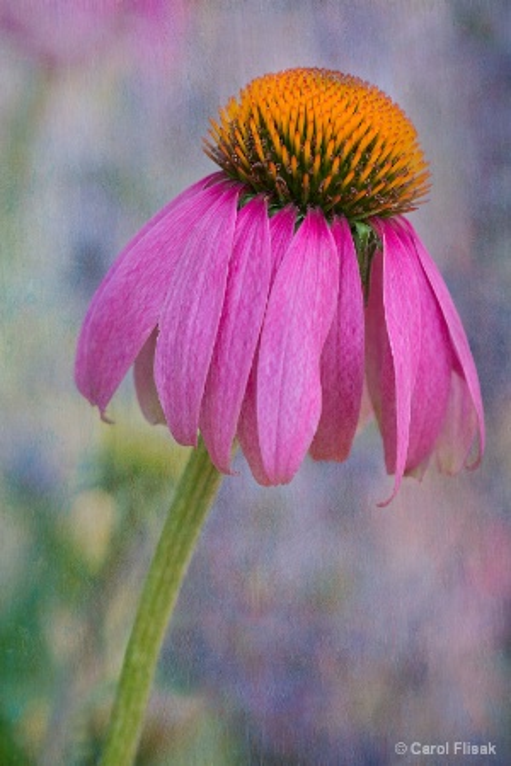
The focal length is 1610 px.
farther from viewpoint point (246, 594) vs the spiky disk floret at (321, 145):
Point (246, 594)
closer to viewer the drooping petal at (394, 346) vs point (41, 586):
The drooping petal at (394, 346)
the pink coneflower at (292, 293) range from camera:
22cm
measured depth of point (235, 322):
22cm
